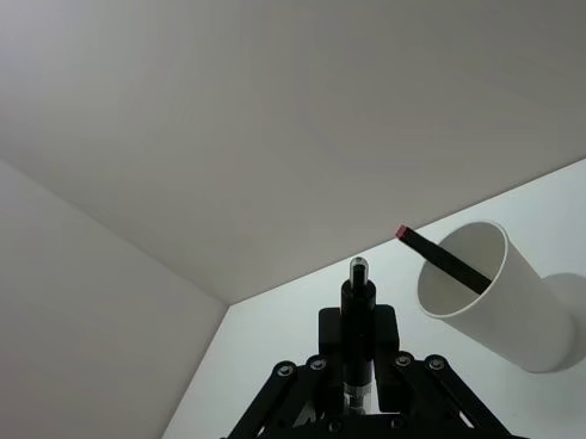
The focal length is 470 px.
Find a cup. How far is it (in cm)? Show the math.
Location: (509, 305)
Opposite edges: (477, 342), (524, 258)
Apparent size = sqrt((524 - 477)^2 + (342 - 258)^2) = 96 px
Physical size: about 7.5 cm
Depth = focal length * physical size / apparent size = 470 * 7.5 / 96 = 36.7 cm
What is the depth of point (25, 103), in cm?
63.9
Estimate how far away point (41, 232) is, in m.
0.747
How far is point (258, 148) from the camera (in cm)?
60.3
